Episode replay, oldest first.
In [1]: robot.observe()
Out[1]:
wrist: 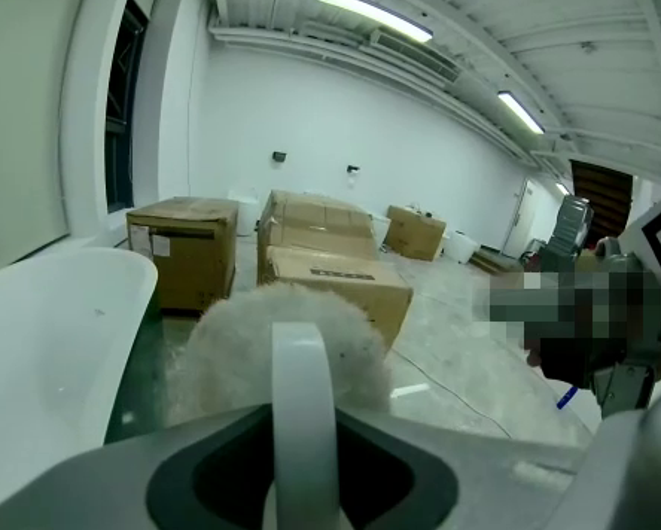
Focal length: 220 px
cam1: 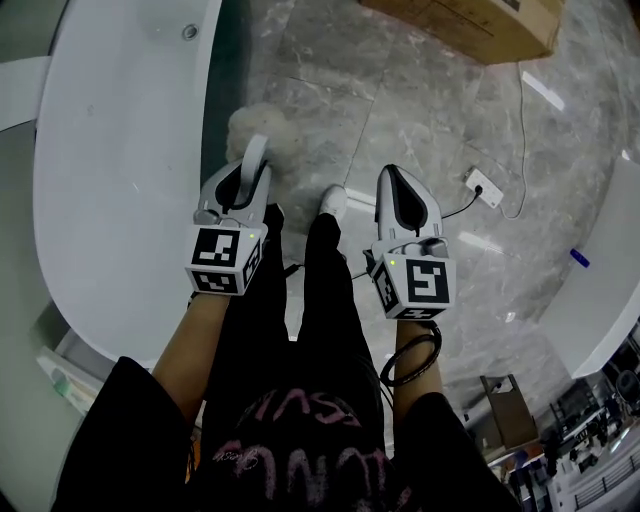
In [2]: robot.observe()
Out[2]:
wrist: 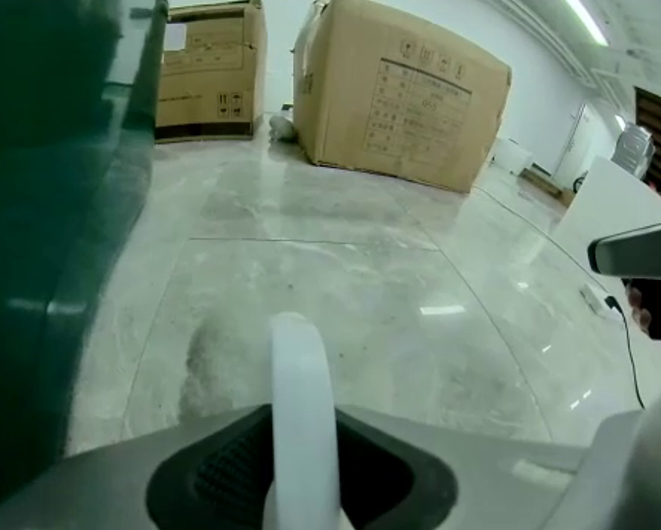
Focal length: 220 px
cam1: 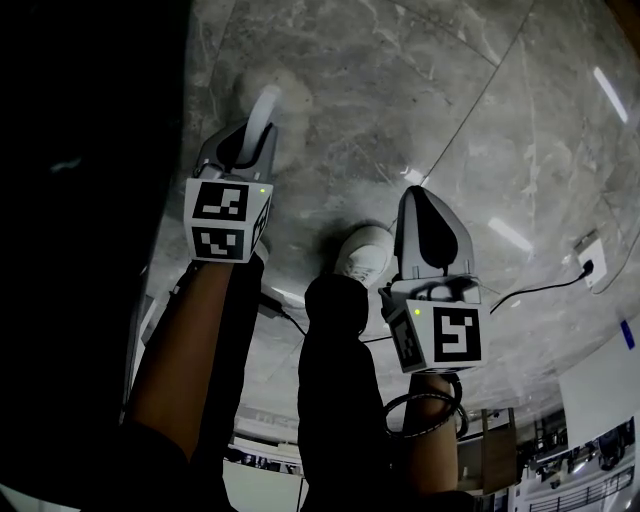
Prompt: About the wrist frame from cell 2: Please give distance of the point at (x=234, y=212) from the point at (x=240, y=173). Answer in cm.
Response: ~19 centimetres

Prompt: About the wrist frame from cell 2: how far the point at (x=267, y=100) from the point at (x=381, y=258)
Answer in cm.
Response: The distance is about 242 centimetres.

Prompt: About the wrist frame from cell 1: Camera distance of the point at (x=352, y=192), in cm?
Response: 325 centimetres, roughly.

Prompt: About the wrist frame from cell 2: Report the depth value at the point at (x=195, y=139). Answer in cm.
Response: 72 centimetres, roughly.

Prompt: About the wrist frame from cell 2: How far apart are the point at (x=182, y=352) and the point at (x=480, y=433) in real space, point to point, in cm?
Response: I get 26 centimetres.

